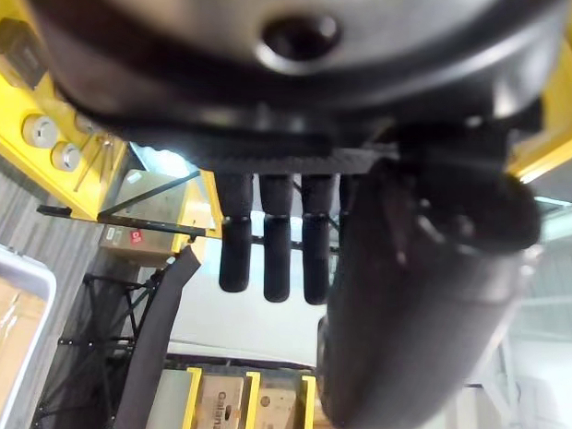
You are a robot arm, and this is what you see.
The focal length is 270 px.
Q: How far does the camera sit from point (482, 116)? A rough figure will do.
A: roughly 0.04 m
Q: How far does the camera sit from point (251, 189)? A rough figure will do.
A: roughly 0.13 m
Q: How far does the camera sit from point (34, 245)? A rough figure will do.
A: roughly 1.12 m
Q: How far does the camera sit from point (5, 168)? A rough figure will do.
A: roughly 0.95 m
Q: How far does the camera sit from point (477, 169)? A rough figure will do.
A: roughly 0.04 m
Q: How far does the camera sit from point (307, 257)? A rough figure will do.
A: roughly 0.15 m
